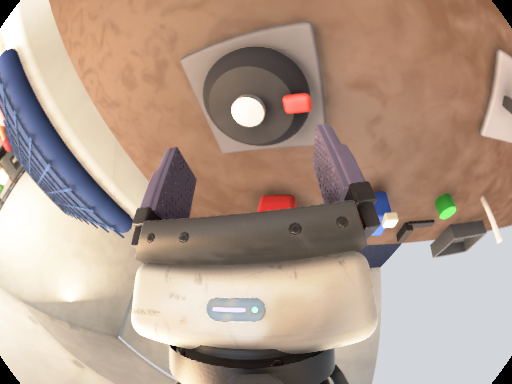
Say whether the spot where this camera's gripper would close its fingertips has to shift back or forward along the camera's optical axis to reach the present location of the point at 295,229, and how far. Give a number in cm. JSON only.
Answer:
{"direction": "back", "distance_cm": 6.6}

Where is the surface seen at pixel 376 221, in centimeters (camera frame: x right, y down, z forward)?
(5.1, 1.2, 6.5)

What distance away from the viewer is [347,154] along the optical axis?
0.289 feet

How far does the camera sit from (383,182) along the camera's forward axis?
214mm

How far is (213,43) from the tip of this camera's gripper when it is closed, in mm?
119

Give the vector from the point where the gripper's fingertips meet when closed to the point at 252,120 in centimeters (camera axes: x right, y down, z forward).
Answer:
(0.3, -3.2, 1.6)

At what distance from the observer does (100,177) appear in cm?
59.9

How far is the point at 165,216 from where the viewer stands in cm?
9.7

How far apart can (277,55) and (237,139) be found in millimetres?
88

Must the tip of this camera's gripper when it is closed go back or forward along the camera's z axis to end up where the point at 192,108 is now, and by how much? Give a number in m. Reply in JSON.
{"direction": "forward", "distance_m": 0.065}

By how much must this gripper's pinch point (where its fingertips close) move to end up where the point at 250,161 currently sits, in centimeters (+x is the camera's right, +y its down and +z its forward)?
(-0.2, -1.4, 11.4)

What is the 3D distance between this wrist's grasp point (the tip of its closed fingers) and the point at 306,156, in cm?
11.2

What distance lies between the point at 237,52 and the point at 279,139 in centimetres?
8.9

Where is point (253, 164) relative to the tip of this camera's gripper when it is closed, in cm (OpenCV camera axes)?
(0.2, -1.0, 11.7)

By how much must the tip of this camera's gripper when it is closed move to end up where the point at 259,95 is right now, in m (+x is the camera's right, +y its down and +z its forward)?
(0.008, -0.051, 0.005)

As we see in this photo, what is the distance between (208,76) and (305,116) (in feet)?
0.313

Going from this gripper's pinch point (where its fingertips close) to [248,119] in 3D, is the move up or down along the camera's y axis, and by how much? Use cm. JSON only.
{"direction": "up", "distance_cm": 3.3}

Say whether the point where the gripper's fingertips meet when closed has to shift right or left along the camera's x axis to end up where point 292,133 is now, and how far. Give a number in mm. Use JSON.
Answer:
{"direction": "right", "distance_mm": 40}

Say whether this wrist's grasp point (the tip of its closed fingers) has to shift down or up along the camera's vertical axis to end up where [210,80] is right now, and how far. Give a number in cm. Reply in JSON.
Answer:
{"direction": "up", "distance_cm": 7.0}

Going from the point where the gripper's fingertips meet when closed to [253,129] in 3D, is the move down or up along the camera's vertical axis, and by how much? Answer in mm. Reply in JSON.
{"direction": "up", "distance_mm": 30}
